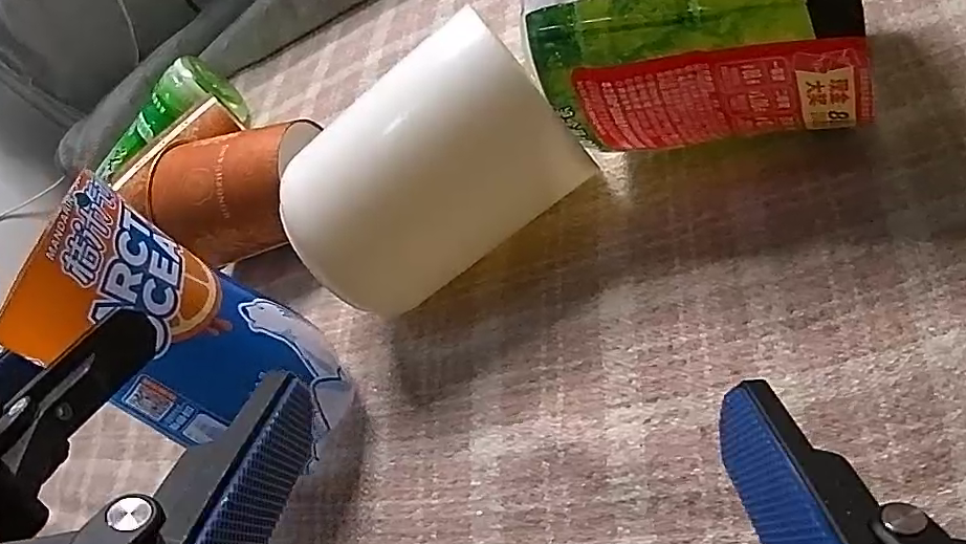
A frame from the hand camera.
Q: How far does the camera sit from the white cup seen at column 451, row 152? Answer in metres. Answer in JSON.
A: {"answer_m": 0.189}
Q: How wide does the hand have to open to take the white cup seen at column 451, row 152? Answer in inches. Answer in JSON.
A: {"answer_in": 2.6}
